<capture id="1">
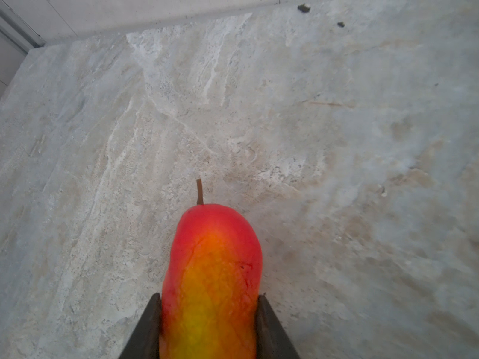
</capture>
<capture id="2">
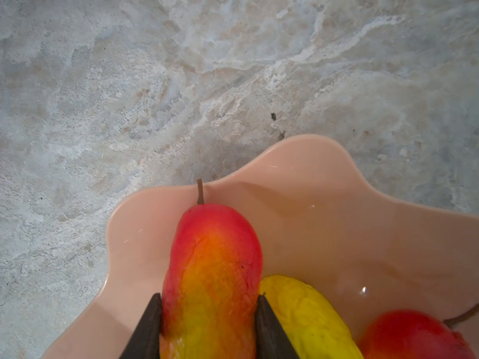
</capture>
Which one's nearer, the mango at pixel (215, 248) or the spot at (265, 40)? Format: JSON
{"value": "mango at pixel (215, 248)"}
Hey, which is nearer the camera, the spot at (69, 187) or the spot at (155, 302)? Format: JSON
{"value": "spot at (155, 302)"}
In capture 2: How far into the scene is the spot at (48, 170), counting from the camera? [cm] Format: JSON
{"value_cm": 16.9}
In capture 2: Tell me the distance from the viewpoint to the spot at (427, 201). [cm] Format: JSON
{"value_cm": 16.4}
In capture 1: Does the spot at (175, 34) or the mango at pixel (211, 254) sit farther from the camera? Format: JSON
{"value": "spot at (175, 34)"}
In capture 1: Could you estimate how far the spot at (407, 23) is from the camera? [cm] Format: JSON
{"value_cm": 15.6}
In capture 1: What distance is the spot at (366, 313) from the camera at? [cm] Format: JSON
{"value_cm": 10.0}
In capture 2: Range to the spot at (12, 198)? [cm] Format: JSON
{"value_cm": 16.6}
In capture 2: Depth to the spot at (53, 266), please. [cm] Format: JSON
{"value_cm": 16.0}
